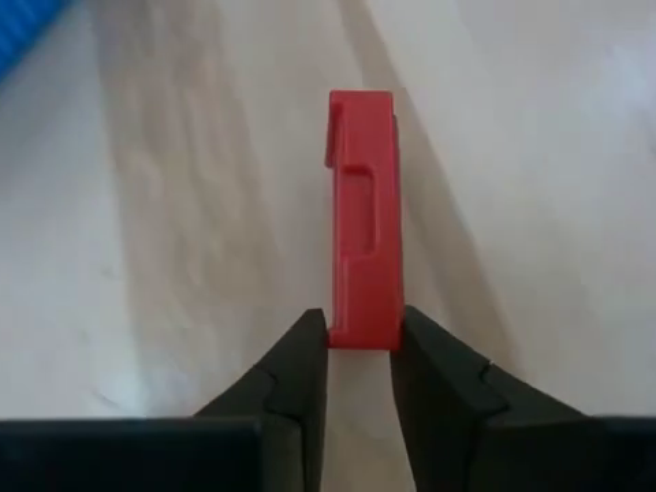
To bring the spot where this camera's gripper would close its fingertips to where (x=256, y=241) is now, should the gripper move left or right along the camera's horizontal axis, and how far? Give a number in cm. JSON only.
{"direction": "left", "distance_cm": 3.1}

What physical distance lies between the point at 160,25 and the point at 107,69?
1.03 inches

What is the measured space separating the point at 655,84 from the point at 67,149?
20.8cm

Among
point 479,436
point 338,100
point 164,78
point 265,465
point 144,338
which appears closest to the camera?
point 265,465

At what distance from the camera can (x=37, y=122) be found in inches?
5.91

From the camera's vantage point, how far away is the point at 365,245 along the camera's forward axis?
100 millimetres

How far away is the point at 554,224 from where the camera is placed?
143 millimetres

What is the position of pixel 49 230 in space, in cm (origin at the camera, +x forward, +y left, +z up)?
(13.8, 8.9, 0.5)

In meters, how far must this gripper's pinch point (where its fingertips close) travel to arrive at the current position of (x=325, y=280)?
0.029

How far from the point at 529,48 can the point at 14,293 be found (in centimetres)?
19.4

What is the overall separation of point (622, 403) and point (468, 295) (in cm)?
5.2

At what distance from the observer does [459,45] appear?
0.164m

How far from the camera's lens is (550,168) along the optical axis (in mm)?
149

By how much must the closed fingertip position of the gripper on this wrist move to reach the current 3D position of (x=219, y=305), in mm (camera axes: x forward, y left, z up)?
(23, 41, 2)

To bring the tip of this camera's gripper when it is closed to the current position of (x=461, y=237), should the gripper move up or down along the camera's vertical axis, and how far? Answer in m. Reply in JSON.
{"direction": "up", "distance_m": 0.023}

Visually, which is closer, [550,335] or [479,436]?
[479,436]

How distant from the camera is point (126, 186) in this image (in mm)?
144

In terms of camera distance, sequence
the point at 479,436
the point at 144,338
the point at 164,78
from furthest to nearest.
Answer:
the point at 164,78
the point at 144,338
the point at 479,436

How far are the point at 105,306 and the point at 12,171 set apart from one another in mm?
59

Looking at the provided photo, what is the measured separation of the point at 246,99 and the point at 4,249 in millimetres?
92

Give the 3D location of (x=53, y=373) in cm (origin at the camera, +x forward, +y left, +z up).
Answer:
(12.5, 7.9, -3.7)

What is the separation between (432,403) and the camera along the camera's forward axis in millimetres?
71

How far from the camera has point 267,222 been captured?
0.463ft

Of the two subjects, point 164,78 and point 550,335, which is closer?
point 550,335

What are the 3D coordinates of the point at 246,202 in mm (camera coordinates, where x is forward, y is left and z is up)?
(143, 26, 14)

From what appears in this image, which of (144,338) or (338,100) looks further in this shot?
(144,338)

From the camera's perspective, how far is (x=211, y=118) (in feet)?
0.499
